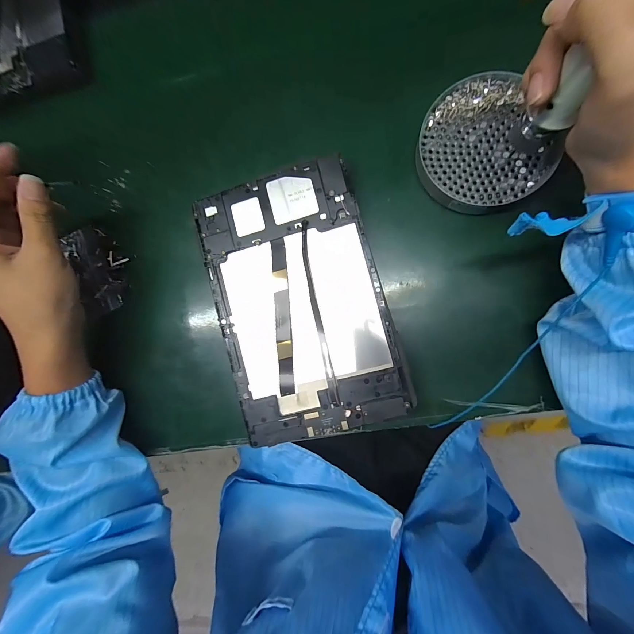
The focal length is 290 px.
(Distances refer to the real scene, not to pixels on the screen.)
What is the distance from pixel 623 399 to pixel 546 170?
18.9cm

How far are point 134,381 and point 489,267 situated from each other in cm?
37.8

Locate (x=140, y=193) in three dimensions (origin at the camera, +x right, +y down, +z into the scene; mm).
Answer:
(-192, -135, 313)

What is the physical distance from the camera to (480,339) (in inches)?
10.74

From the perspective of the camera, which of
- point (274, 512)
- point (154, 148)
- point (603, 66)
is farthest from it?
point (274, 512)

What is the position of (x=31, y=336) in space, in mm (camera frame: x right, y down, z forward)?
(-233, 16, 235)

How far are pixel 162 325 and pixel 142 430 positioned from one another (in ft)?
0.368

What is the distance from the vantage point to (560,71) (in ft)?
0.517

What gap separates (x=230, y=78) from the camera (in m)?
0.316

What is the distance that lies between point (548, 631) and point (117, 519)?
0.368 metres

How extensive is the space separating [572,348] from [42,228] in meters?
0.428

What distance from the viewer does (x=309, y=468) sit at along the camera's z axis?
0.390 metres

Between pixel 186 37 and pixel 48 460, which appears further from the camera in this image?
pixel 186 37

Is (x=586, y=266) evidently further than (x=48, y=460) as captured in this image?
No

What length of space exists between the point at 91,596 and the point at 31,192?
32.0 cm

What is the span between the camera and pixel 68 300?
24.2 centimetres

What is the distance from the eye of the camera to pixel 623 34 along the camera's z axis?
0.383ft

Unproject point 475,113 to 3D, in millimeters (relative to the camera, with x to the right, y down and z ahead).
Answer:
(142, -182, 257)

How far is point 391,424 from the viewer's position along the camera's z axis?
278 mm

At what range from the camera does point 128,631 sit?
20.3cm

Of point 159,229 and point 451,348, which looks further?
point 159,229

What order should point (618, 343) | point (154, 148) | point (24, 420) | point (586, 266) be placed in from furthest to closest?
point (154, 148)
point (24, 420)
point (586, 266)
point (618, 343)

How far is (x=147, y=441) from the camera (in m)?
0.305
